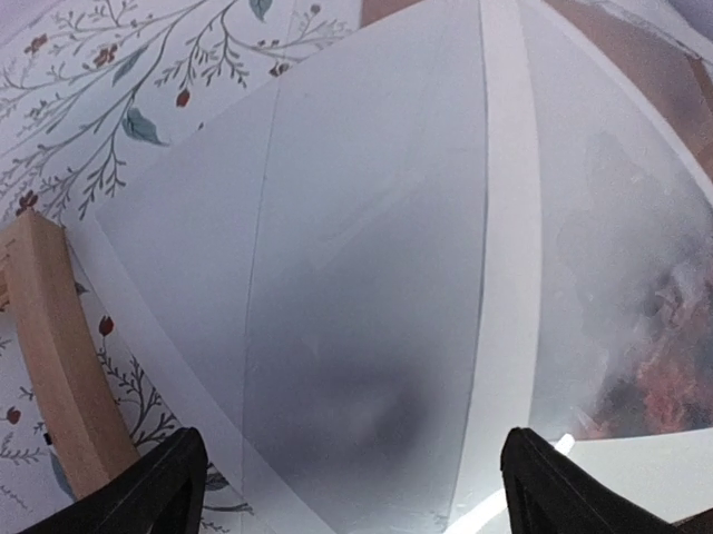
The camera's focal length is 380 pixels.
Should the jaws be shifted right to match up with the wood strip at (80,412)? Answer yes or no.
no
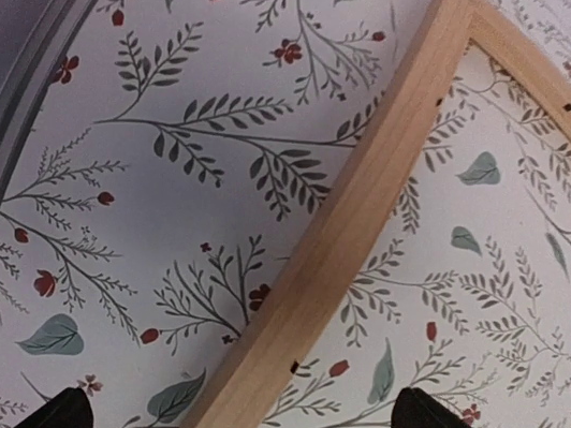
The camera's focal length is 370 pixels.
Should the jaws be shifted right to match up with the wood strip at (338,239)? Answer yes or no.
yes
